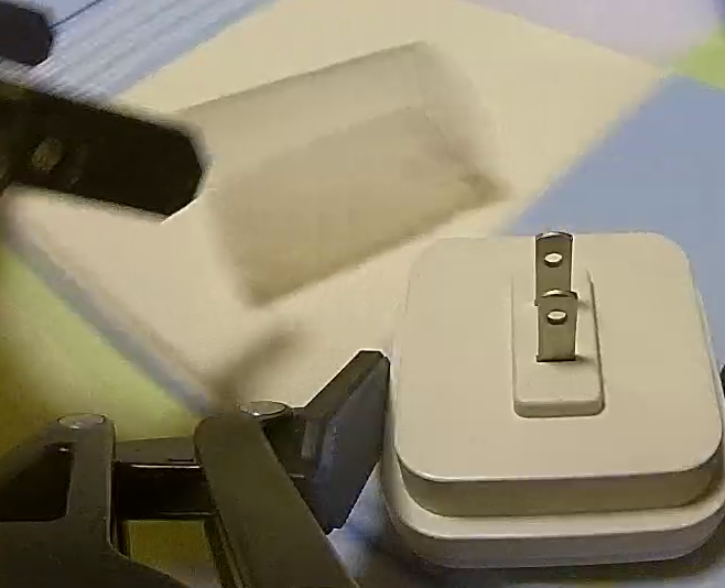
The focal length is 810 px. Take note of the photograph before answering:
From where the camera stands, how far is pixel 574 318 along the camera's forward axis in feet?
0.42

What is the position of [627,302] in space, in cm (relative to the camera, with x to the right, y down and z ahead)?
(4.4, 0.2, 13.4)

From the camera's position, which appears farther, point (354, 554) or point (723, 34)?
point (723, 34)

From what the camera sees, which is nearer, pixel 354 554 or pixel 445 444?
pixel 445 444

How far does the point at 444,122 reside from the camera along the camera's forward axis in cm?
23.4

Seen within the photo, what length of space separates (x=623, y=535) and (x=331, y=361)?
0.08 meters

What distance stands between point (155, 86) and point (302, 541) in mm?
223

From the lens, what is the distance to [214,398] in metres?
0.18

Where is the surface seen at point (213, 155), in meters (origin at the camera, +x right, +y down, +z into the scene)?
(-0.045, -0.039, 0.239)

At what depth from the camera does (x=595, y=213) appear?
0.20 meters

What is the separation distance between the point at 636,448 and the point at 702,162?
0.12m

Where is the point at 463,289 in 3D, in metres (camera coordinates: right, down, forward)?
(0.017, -0.001, 0.143)

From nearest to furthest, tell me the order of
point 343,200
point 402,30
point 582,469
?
point 582,469
point 343,200
point 402,30

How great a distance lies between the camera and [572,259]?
143 millimetres

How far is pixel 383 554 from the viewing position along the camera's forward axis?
0.474 feet

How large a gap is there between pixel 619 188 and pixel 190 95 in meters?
0.14

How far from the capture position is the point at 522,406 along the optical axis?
122mm

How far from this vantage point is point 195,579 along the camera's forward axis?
0.485 ft

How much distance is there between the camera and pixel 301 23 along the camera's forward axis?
281mm

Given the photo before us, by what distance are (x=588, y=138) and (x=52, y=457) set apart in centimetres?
17.7

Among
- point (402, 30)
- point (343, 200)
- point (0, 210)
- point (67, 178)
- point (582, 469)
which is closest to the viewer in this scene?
point (582, 469)

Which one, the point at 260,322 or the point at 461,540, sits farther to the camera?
the point at 260,322

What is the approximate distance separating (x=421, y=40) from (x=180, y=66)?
8.4 cm
